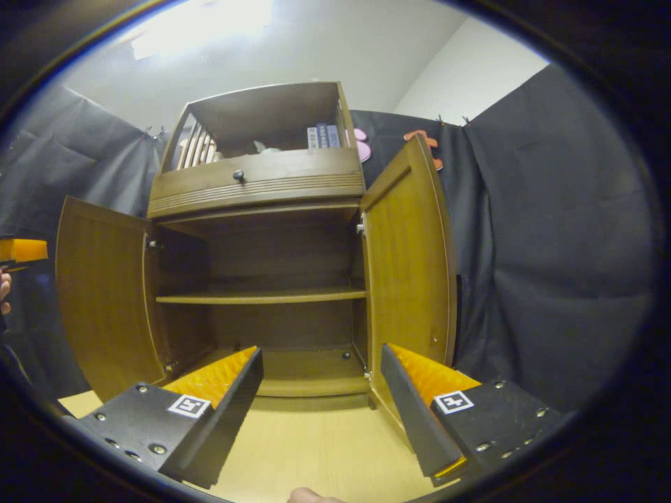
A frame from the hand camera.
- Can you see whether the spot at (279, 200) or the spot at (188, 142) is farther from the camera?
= spot at (188, 142)
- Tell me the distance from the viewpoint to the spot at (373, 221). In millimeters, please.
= 450
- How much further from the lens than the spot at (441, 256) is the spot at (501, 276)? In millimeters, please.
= 665
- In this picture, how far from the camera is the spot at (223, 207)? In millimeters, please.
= 485
